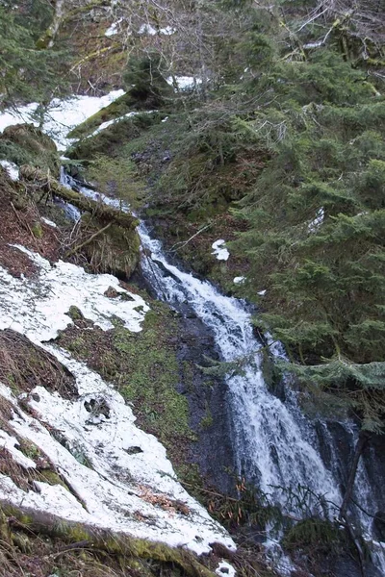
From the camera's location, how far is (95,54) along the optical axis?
2183cm

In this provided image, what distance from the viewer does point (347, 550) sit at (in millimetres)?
5496

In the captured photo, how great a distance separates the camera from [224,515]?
559 centimetres

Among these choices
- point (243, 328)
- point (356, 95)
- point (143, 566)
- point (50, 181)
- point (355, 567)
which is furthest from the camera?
point (50, 181)

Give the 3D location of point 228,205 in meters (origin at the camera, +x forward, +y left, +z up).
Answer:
(11.97, -0.92, 2.12)

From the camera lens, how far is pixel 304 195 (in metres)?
5.33

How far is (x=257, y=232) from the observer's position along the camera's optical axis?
5.89 metres

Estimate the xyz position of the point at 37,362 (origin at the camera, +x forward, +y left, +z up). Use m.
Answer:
(6.00, 1.98, -0.94)

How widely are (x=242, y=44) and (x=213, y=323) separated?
16.6 feet

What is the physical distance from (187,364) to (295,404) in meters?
1.83

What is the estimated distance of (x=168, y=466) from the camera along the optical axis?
19.1ft

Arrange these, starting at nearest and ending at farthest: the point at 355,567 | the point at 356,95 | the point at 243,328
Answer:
the point at 355,567
the point at 356,95
the point at 243,328

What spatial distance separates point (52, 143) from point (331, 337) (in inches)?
409

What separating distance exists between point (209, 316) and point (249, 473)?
3499 mm

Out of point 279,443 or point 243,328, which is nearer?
point 279,443

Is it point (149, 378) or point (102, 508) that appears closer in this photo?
point (102, 508)

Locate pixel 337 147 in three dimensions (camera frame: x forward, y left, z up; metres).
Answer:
(5.42, -1.67, 1.63)

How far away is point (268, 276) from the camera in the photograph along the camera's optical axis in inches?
232

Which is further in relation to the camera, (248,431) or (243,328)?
(243,328)

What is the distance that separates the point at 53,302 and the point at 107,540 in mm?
4761

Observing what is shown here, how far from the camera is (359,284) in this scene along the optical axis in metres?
5.04

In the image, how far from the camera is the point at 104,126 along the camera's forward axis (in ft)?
54.9

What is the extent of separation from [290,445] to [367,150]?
4.00 meters
